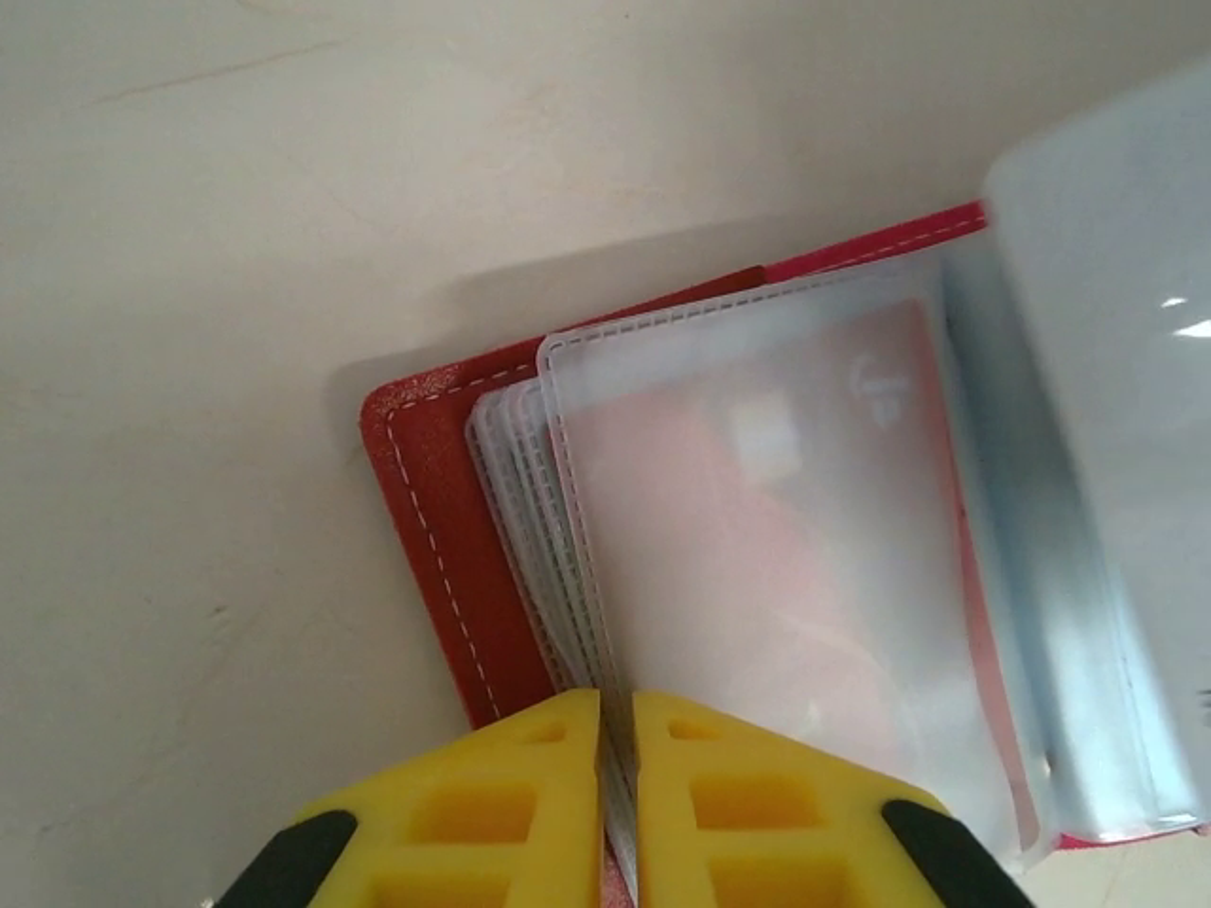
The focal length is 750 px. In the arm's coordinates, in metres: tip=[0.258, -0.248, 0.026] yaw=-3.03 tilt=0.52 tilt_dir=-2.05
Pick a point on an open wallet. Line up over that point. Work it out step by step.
Open wallet: pixel (430, 551)
Spot straight below the gripper: (592, 697)
Error right in the picture ≈ -0.023 m
Error up in the picture ≈ 0.023 m
Picture right, in the arm's axes = (cos(yaw), sin(yaw)) = (cos(-3.03), sin(-3.03)) = (-0.994, -0.111)
Picture up, in the arm's axes = (-sin(yaw), cos(yaw)) = (0.111, -0.994)
Move = error right × picture right + error up × picture up = -0.023 × (-0.994, -0.111) + 0.023 × (0.111, -0.994) = (0.025, -0.020) m
New position = tip + move = (0.258, -0.248) + (0.025, -0.020) = (0.283, -0.268) m
Distance to move = √(0.025² + (-0.020)²) = 0.032 m
Lined up already (within 0.02 m)? 0.032 ≥ 0.02, so no
